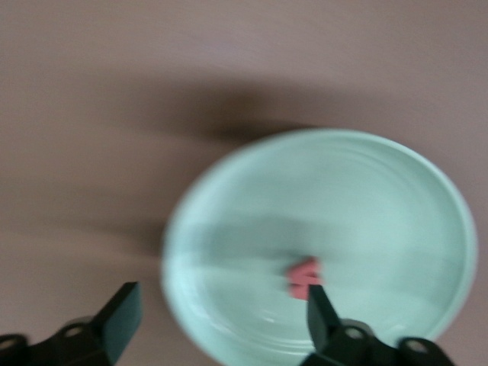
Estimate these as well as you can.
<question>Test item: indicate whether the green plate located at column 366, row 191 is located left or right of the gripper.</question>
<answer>right</answer>
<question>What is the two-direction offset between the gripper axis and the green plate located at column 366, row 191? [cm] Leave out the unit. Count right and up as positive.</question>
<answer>9.0, 5.2</answer>
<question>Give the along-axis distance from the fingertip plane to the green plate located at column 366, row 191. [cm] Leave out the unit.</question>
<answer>3.4</answer>
